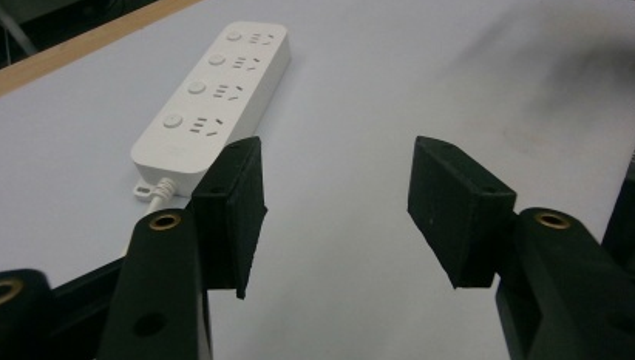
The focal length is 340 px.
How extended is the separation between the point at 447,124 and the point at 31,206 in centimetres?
34.0

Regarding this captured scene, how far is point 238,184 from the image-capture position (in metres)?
0.085

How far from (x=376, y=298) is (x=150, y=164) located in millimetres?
175

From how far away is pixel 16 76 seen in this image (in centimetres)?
39.2

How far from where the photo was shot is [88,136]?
11.71 inches

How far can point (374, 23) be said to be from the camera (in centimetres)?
39.9

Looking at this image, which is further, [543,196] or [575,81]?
[575,81]

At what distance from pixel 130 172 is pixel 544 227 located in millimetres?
282

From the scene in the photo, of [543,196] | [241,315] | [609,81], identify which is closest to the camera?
[241,315]

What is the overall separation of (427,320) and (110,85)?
0.364 metres

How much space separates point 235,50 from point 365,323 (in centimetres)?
26.4

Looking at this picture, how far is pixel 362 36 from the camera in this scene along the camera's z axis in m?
0.382

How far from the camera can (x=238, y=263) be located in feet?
0.273

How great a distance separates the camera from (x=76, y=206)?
0.823ft

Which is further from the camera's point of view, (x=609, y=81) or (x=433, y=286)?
(x=609, y=81)

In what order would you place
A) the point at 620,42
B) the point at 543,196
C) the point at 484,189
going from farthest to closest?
the point at 620,42 > the point at 543,196 > the point at 484,189

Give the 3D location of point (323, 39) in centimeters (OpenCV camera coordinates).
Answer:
(0.7, -16.1, 38.3)

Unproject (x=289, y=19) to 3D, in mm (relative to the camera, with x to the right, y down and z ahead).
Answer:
(-35, -200, 414)

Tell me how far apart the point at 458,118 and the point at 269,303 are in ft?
0.721

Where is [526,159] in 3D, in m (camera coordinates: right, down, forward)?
(0.163, -0.016, 0.262)

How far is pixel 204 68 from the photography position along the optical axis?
0.991ft

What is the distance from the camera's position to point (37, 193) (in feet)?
0.852

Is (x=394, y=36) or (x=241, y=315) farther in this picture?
(x=394, y=36)
